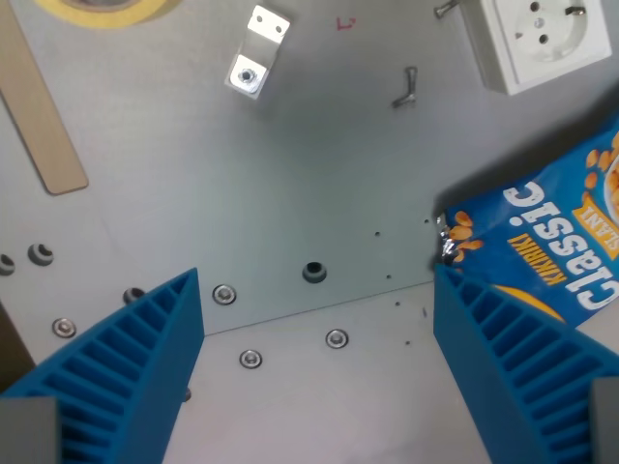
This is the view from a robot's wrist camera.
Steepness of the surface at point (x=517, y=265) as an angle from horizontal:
8 degrees
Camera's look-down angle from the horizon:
67 degrees
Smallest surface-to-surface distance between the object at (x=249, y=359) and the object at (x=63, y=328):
12.7 centimeters
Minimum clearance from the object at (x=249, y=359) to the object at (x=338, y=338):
5.3 centimeters
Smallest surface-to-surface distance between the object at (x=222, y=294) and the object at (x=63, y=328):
11.1 centimeters
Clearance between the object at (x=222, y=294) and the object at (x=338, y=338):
7.7 centimeters
